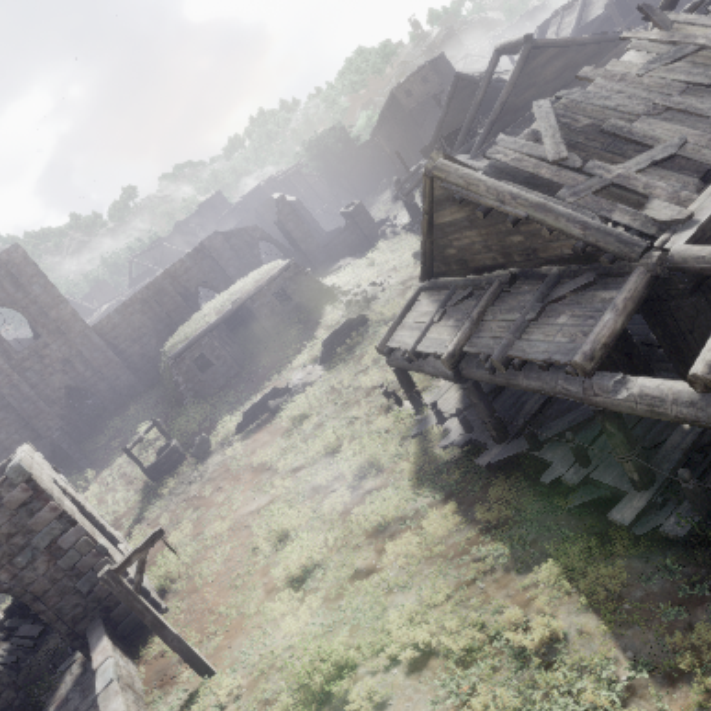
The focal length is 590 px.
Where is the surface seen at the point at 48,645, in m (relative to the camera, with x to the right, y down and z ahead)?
(-9.76, 9.23, 18.14)

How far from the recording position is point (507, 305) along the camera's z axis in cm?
1324

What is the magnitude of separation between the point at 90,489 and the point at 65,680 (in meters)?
13.5

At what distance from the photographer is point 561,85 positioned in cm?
2633

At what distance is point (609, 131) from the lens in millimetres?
12564

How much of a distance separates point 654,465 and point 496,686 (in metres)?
4.84

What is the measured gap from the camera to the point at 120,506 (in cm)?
2496

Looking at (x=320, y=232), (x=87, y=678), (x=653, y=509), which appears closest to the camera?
(x=653, y=509)

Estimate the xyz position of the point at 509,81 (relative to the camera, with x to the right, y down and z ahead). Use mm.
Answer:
(6613, -11767, 25927)

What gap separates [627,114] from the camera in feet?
42.2

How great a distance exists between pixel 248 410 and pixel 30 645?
11248mm

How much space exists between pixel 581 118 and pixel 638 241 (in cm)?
430

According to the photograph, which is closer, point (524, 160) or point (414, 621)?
point (414, 621)

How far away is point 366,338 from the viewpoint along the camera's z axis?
2609cm

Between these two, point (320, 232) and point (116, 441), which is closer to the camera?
point (116, 441)

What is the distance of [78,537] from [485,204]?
13.2m

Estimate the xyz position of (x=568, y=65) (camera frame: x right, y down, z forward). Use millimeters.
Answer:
(9163, -12501, 26062)

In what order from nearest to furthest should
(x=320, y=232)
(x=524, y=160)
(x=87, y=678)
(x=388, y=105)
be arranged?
1. (x=524, y=160)
2. (x=87, y=678)
3. (x=320, y=232)
4. (x=388, y=105)

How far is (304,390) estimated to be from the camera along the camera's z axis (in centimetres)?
2496

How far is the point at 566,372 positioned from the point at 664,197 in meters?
3.87

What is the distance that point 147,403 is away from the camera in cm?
3302

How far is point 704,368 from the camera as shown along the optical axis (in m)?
7.82

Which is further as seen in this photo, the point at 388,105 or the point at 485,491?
the point at 388,105
